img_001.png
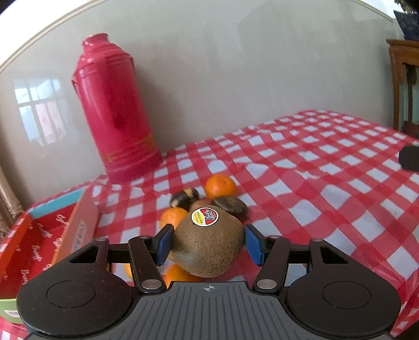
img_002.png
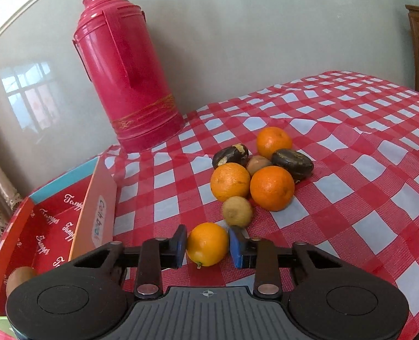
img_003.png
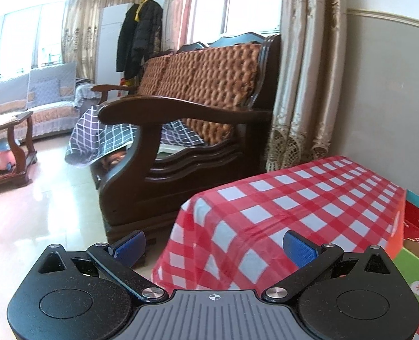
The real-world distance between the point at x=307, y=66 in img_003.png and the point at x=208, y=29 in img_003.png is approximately 109 cm.
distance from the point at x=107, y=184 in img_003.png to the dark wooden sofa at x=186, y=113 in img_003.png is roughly 29 cm
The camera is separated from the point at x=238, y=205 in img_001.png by 22 cm.
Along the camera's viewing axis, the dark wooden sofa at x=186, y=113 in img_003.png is 55 cm out.
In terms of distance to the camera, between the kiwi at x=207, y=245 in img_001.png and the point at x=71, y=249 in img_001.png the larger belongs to the point at x=71, y=249 in img_001.png.
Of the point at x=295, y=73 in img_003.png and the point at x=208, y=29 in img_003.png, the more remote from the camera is the point at x=208, y=29 in img_003.png.
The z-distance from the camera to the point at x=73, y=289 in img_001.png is 5 cm.
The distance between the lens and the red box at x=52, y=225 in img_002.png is 26 cm.
